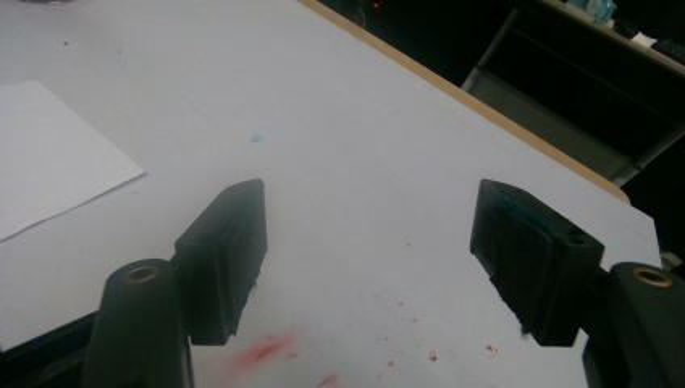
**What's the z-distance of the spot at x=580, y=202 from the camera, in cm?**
Roughly 36.0 centimeters

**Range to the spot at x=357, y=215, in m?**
Roughly 0.234 meters

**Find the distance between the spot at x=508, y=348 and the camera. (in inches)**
Roughly 8.0 inches

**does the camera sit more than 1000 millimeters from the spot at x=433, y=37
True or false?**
True

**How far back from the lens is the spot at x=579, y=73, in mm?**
Roughly 1432 millimeters

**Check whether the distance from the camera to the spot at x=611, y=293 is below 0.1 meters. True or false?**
True

